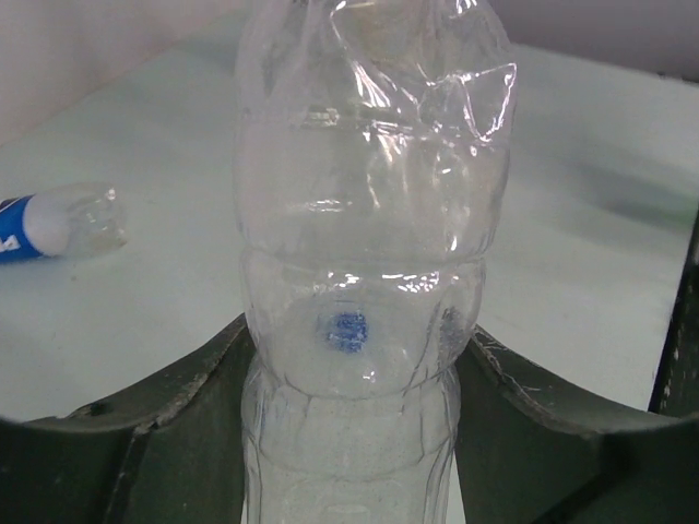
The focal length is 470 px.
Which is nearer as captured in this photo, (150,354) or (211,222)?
(150,354)

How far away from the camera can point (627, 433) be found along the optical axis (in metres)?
0.043

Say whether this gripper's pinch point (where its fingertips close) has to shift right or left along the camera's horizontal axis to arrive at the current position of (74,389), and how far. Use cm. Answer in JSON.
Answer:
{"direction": "left", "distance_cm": 20.7}

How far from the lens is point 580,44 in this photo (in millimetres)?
662

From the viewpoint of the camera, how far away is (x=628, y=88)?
0.561 metres

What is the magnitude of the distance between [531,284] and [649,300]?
0.093 metres

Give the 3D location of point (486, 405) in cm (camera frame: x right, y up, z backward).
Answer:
(2.8, -2.9, -9.4)

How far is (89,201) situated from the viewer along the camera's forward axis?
410 millimetres

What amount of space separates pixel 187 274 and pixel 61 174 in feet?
0.755

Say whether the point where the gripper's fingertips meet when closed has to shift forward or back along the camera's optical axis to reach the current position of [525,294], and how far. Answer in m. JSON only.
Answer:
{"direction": "forward", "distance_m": 0.231}

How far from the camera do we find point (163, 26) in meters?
0.703

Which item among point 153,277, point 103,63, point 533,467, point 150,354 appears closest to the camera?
point 533,467

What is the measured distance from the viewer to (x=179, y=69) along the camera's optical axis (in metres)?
0.660

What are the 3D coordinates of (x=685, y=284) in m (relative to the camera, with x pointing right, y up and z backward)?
(0.280, -0.019, -0.379)

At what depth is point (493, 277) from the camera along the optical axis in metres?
0.393

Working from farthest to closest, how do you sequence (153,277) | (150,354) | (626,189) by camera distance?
(626,189) → (153,277) → (150,354)

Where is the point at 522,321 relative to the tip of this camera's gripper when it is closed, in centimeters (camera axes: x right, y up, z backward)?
(13.4, -2.9, -21.6)

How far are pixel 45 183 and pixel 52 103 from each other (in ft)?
0.543

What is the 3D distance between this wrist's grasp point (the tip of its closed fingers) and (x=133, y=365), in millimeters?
278

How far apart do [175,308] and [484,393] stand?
1.136 ft

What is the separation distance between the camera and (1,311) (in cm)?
40.6

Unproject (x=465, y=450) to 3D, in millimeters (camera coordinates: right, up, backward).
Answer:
(28, -46, -113)

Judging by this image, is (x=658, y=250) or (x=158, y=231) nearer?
(x=658, y=250)

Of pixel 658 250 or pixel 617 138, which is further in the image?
pixel 617 138

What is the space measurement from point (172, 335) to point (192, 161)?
0.740 feet

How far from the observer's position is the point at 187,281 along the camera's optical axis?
0.414 metres

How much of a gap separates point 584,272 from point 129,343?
37.8 cm
